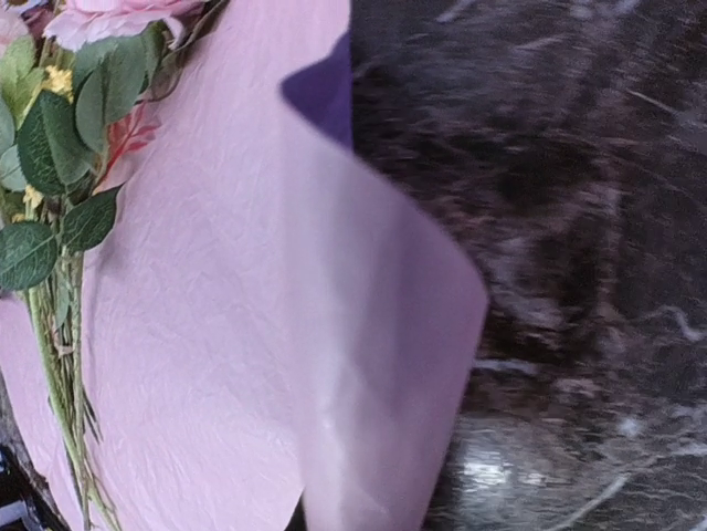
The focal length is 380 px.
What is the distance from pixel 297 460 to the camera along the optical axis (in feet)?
0.47

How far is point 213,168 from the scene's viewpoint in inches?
5.97

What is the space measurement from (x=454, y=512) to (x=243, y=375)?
0.10 metres

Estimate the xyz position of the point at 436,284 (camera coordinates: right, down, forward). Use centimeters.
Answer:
(2.9, 0.6, 11.4)

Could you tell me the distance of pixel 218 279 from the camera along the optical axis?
154 mm

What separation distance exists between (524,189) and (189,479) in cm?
21.0

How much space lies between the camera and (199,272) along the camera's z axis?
0.520 feet

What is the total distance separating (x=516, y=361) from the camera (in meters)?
0.11

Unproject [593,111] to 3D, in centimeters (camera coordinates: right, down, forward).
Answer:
(7.7, -4.7, 9.2)

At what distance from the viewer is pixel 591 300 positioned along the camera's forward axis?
0.10 m

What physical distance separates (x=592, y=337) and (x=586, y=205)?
40 mm

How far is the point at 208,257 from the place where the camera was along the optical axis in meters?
0.16

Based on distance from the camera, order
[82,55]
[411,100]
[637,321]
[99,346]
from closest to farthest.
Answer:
[637,321], [411,100], [82,55], [99,346]

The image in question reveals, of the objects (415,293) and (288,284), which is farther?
(288,284)

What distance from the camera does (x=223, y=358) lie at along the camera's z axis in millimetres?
156

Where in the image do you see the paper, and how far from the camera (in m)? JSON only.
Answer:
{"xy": [365, 332], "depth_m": 0.116}

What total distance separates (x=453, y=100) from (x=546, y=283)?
0.212 ft

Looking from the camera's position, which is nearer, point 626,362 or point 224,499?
point 626,362
